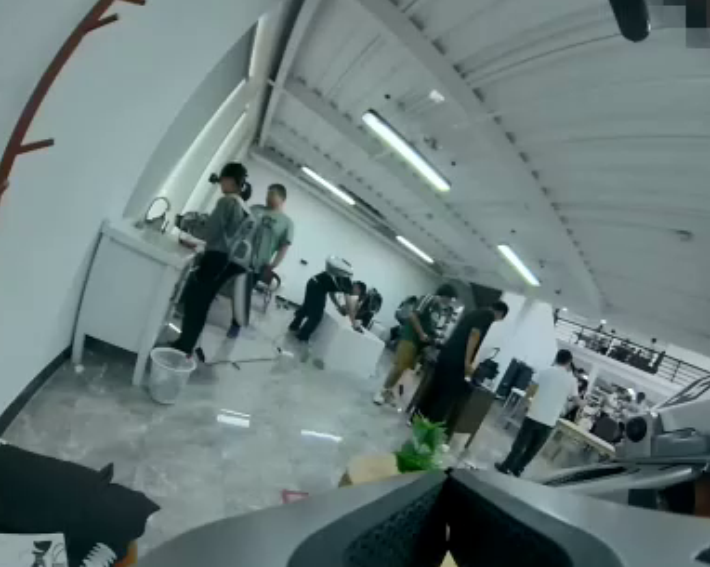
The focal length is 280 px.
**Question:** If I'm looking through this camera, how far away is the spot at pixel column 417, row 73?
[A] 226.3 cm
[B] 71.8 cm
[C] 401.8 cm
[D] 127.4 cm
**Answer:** A

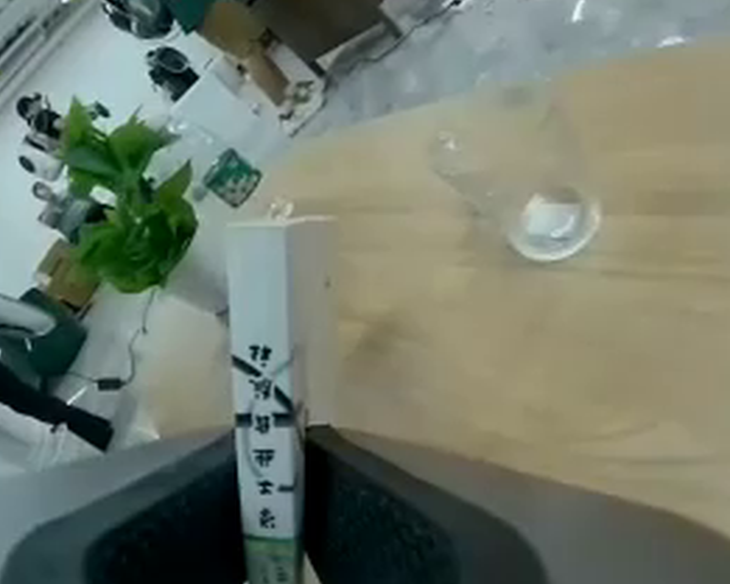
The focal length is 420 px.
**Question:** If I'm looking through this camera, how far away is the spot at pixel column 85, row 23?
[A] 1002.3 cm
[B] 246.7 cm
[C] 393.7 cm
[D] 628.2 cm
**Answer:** C

